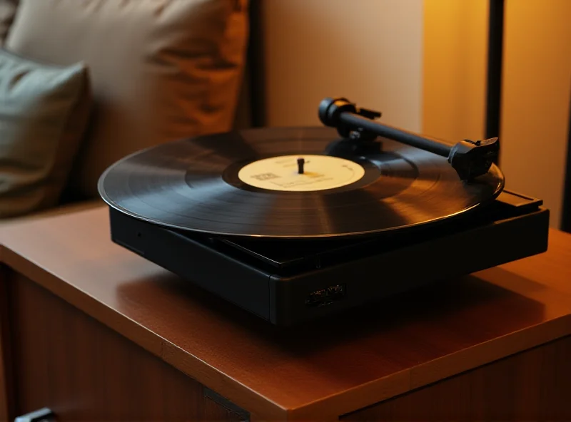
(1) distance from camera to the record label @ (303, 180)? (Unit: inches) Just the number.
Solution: 37.5
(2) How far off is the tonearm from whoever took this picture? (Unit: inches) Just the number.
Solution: 39.2
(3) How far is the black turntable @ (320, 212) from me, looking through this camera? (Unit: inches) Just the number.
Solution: 34.0
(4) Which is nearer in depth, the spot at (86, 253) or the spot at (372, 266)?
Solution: spot at (372, 266)
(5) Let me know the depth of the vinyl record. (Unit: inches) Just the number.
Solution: 36.0
